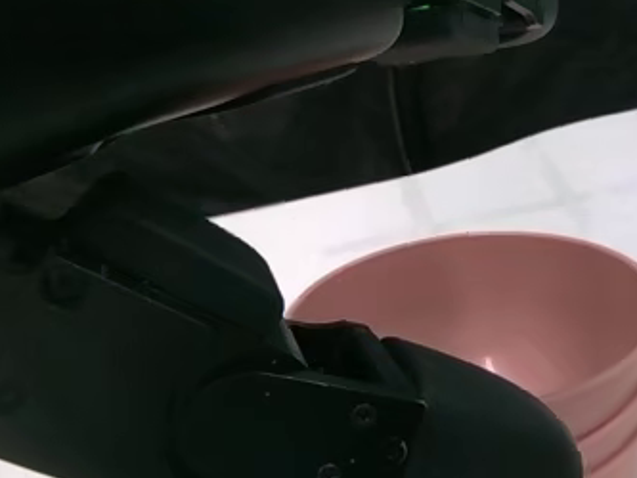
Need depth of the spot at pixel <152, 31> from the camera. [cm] 6.9 centimeters
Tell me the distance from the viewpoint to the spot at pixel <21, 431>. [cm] 8.9 centimeters
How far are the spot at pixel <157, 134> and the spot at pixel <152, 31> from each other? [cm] 73.5 centimeters
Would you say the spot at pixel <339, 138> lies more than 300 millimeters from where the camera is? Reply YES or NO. YES
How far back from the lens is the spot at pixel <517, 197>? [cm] 47.7 centimeters
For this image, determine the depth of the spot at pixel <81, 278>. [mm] 89 millimeters
